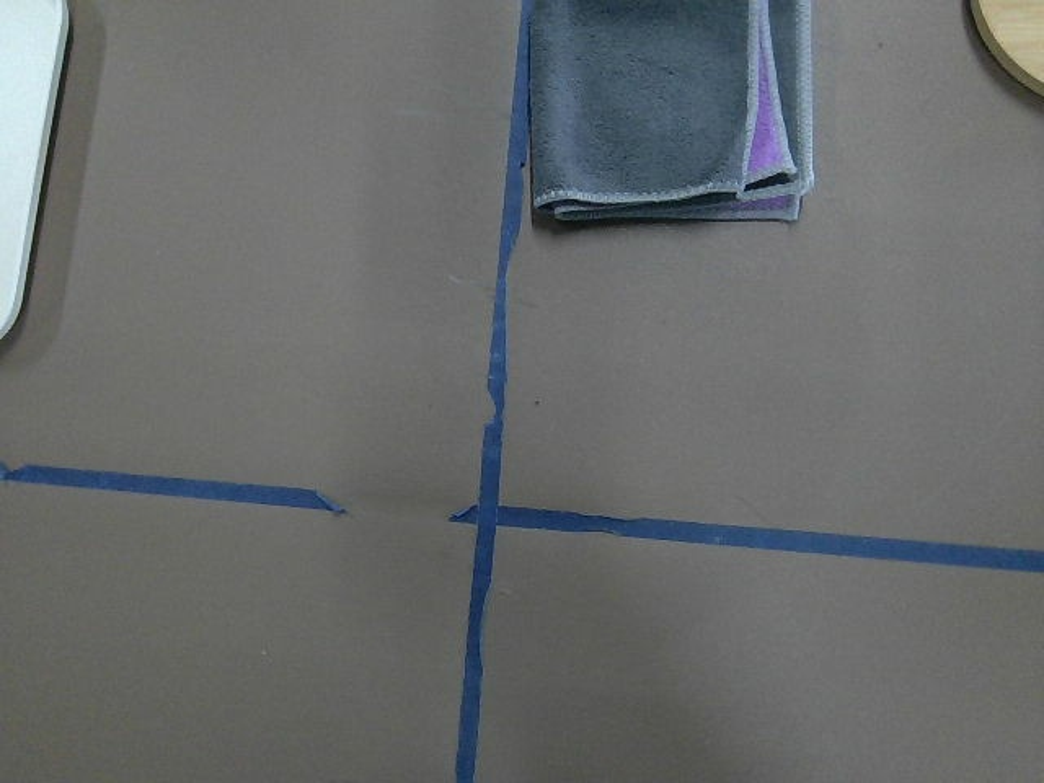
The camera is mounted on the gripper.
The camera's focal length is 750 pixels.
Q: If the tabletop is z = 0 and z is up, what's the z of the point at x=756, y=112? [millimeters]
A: ~19 mm.
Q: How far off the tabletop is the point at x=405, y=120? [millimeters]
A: ~0 mm.
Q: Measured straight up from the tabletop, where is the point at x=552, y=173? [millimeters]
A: ~22 mm.
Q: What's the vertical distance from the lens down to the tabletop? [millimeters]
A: ~376 mm.
